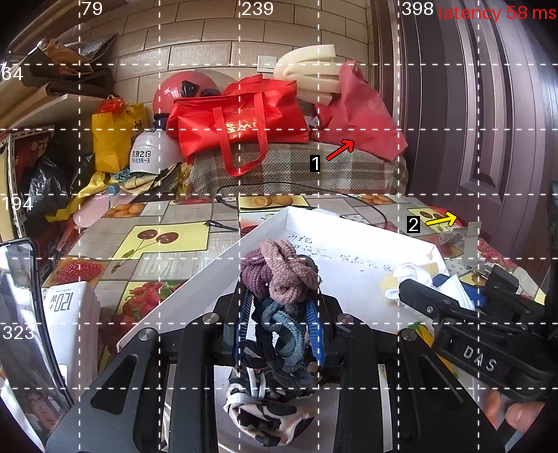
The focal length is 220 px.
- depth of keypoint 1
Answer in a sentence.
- From where the picture was taken, keypoint 1 is about 61.6 centimetres away.
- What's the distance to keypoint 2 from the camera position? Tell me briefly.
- The camera's distance to keypoint 2 comes out to 62.5 centimetres.
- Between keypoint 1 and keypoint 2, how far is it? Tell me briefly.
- Keypoint 2 and keypoint 1 are 51.2 centimetres apart.
